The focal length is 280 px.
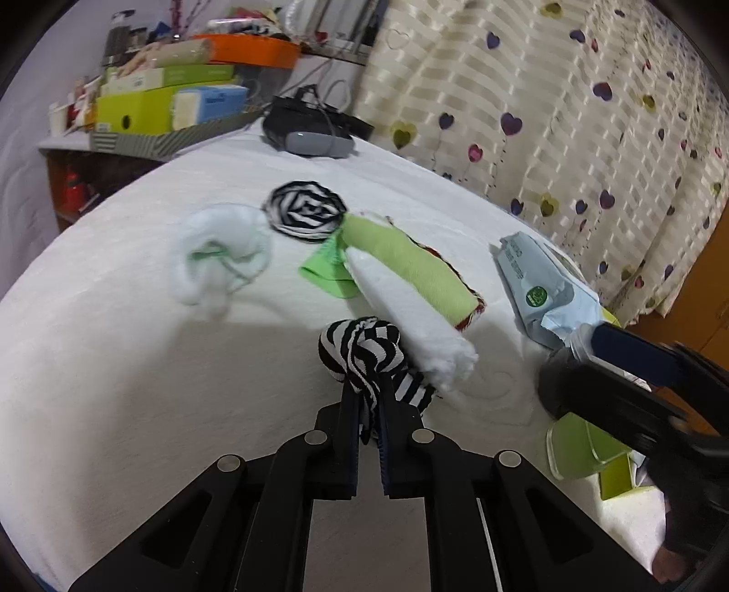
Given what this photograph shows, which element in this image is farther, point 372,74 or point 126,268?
point 372,74

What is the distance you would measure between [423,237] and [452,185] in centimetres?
28.6

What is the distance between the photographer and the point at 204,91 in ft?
0.922

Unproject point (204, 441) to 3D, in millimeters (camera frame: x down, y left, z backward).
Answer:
(60, 72, -101)

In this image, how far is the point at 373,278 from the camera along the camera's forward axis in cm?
16.4

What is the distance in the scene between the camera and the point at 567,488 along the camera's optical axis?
0.136 meters

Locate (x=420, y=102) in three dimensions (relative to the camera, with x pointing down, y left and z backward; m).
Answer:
(-0.486, -0.133, -0.520)

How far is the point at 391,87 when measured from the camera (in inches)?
18.84

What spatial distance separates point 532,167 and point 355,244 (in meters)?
0.661

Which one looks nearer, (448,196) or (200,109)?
(200,109)

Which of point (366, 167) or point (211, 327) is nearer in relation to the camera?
point (211, 327)

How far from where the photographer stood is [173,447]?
0.305 ft

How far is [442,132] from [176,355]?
698mm

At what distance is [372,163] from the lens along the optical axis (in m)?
0.431

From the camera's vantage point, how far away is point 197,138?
32.6cm

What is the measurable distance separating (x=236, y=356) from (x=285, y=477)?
9.3 cm

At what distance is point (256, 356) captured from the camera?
0.141 m
